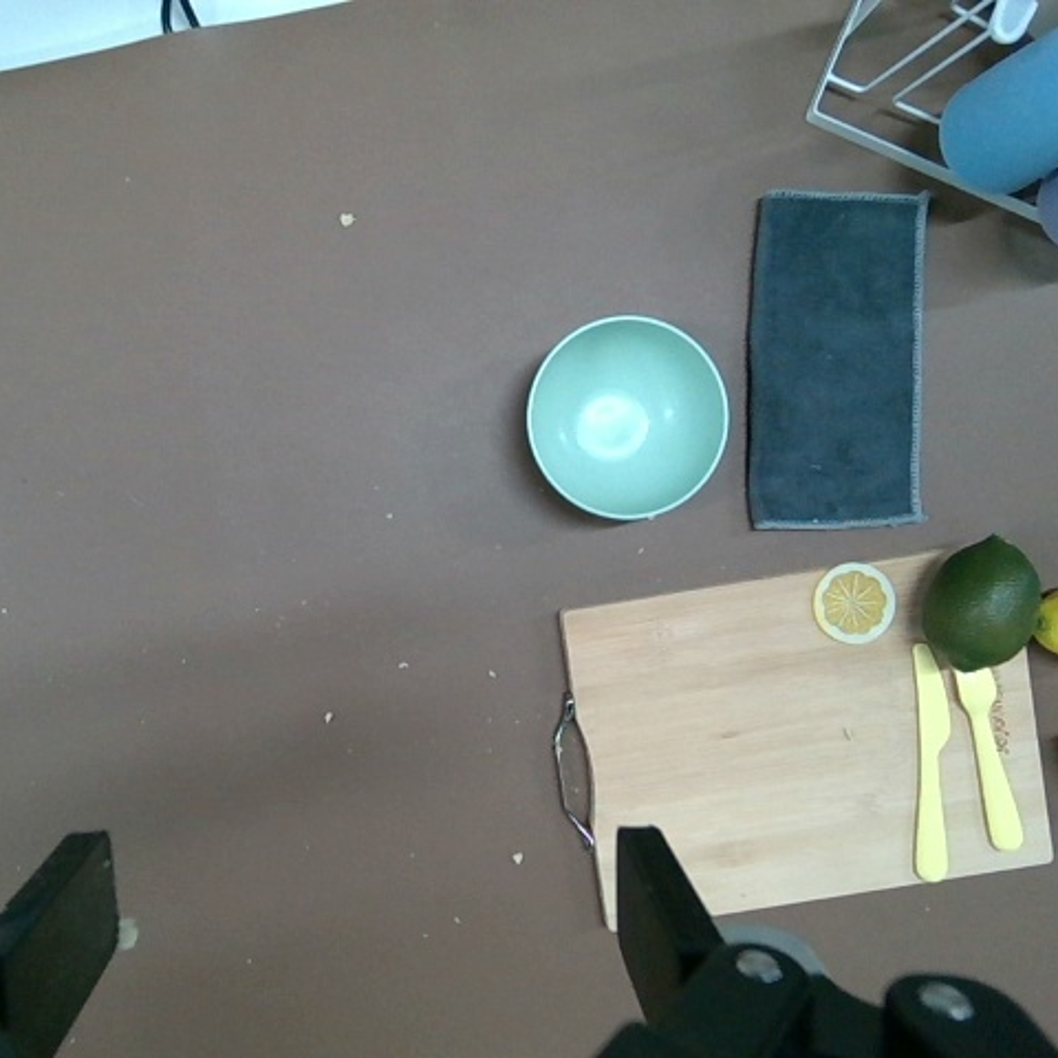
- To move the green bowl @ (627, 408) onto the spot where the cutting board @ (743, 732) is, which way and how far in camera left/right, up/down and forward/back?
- 8.6 centimeters right, 23.0 centimeters down and 0.8 centimeters forward
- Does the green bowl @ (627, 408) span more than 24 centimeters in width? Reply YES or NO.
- NO
